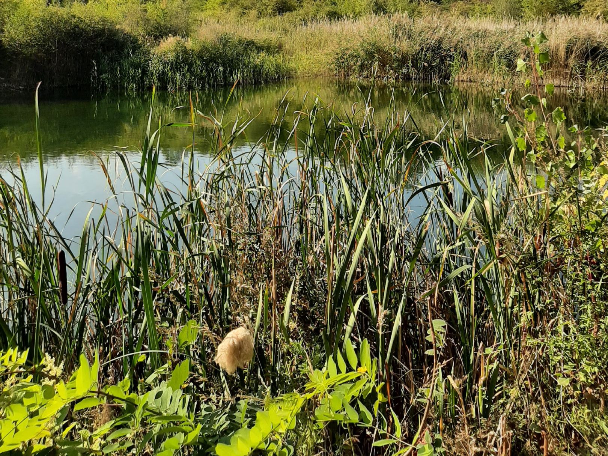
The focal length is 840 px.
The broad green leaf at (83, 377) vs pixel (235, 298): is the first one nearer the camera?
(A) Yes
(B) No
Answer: A
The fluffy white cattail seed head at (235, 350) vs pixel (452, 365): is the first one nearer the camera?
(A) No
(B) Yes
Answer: B
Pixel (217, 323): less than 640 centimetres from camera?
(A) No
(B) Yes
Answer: B
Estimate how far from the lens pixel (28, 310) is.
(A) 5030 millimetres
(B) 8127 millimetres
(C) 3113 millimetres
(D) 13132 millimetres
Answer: C
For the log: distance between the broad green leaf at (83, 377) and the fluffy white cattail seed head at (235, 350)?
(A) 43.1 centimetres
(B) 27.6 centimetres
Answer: A
